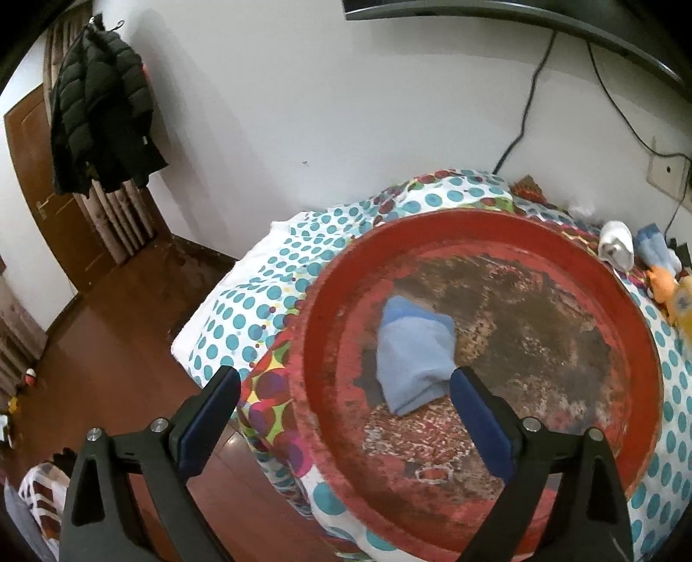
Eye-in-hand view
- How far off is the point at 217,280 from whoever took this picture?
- 1389 mm.
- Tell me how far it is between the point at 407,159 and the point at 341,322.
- 398 mm.
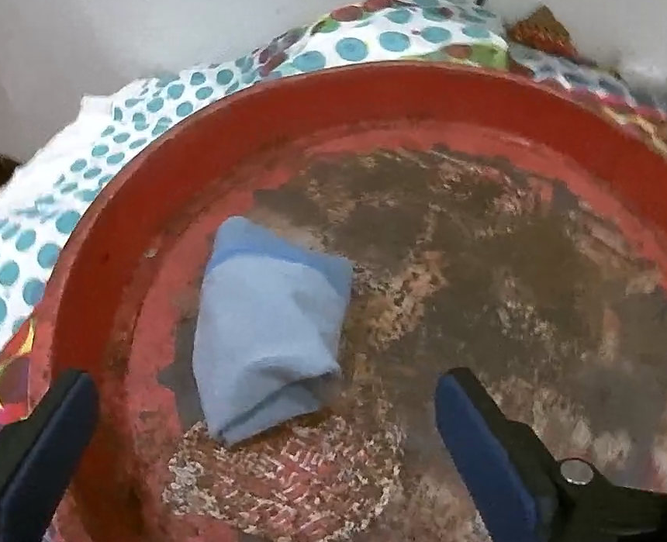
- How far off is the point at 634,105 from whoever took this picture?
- 327 mm.
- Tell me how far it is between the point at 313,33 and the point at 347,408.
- 319 mm.
